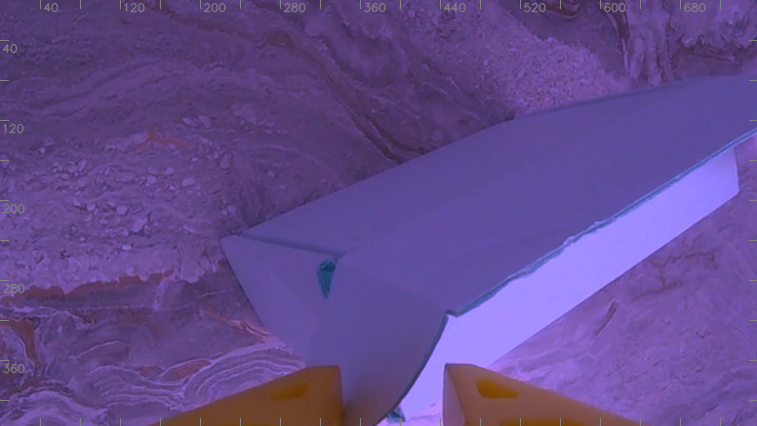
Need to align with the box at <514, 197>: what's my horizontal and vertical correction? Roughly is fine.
3 centimetres right and 2 centimetres up.
